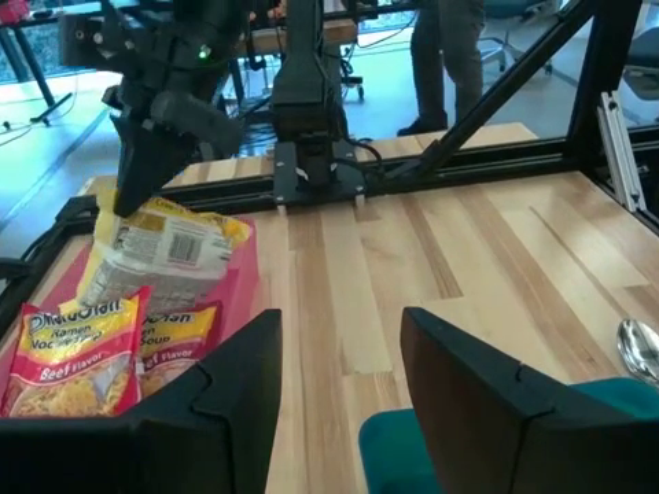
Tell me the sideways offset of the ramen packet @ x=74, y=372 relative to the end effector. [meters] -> Left: 0.183 m
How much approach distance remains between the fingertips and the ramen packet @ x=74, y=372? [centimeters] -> 17.9 cm
